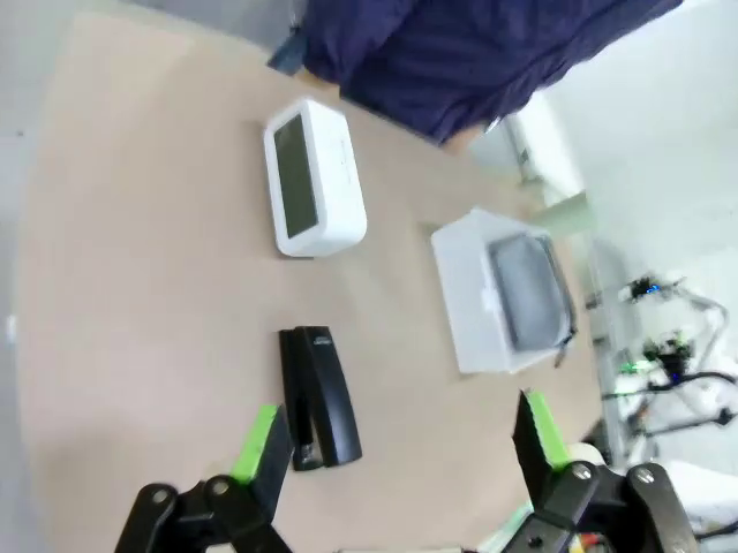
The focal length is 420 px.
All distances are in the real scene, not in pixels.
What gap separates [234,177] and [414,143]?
1.132 feet

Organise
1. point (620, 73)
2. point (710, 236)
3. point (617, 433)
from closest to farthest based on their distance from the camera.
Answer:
point (617, 433)
point (620, 73)
point (710, 236)

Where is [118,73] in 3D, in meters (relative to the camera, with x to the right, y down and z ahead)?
(-0.225, -0.195, 0.275)

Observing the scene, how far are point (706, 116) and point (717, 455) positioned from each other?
2731 millimetres

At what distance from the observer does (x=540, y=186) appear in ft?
4.362

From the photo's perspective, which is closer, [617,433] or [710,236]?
[617,433]

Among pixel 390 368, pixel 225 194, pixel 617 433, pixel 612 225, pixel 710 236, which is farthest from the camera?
pixel 612 225

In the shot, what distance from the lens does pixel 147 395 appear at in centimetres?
25.2

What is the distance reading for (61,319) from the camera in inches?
8.57

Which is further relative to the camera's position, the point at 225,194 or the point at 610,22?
the point at 610,22

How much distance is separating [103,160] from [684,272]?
3.673 meters

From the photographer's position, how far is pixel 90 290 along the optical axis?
23.7 cm

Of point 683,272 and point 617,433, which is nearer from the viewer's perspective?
point 617,433

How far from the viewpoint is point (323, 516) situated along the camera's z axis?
33.1 cm

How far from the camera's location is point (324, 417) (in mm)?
306

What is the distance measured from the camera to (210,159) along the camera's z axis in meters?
0.334

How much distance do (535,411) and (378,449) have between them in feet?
1.018

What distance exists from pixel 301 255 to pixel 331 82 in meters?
0.274

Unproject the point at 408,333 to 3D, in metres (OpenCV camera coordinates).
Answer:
(0.036, 0.041, 0.477)

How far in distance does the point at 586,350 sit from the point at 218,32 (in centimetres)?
168.6

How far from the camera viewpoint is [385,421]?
415 millimetres

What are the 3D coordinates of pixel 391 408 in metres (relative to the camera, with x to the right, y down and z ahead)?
(0.015, 0.116, 0.427)

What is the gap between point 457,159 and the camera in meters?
0.708
